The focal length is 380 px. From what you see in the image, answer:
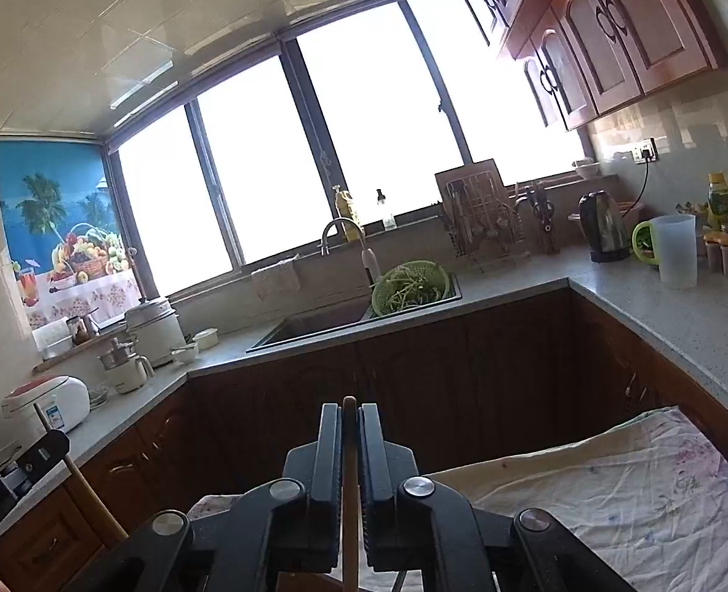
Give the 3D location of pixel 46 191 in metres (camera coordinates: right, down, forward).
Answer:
(-1.671, -0.588, 1.430)

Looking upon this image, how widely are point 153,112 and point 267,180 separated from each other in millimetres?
916

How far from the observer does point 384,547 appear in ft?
0.213

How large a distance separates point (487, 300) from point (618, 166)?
1.014 m

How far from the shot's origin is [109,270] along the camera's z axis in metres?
1.829

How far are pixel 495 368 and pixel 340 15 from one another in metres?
1.833

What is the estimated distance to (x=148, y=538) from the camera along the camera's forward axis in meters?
0.054

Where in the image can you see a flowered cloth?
(645, 510)

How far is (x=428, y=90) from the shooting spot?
5.440ft

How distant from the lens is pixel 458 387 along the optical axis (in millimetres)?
1193

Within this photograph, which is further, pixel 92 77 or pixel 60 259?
pixel 60 259

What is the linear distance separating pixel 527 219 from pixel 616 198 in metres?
0.559

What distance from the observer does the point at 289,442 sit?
134.9 cm

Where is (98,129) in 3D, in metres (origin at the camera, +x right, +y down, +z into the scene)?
(-1.692, -1.114, 1.830)

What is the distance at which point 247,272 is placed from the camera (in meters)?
1.959

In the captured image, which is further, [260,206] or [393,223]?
[260,206]

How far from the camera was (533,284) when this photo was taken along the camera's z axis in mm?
1082

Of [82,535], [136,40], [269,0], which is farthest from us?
[269,0]
